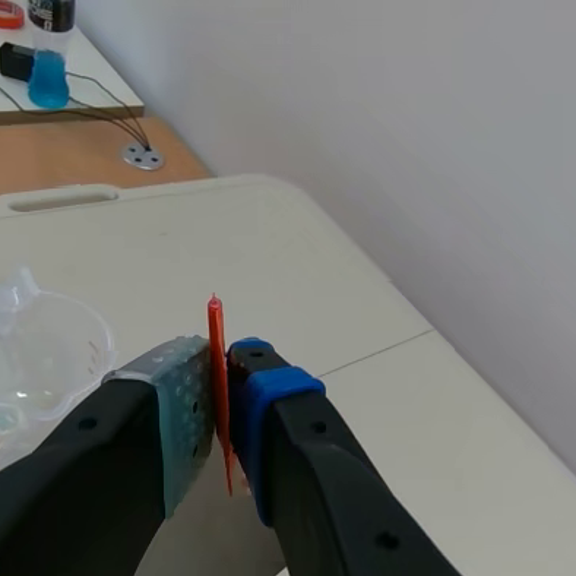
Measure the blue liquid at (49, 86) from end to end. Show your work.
True size ≈ 8.7 cm
Edges: (47, 106), (54, 53)
Size in pixels = √((54 − 47)² + (106 − 53)²) = 53 px
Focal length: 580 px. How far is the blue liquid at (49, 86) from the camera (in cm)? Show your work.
Distance from the camera = focal length × true size / size in pixels = 580 × 8.7 / 53 = 95.2 cm
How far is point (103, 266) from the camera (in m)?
0.499
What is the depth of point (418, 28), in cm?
64.3
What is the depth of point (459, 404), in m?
0.529
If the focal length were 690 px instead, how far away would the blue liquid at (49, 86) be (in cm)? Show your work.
Distance from the camera = focal length × true size / size in pixels = 690 × 8.7 / 53 = 113.3 cm
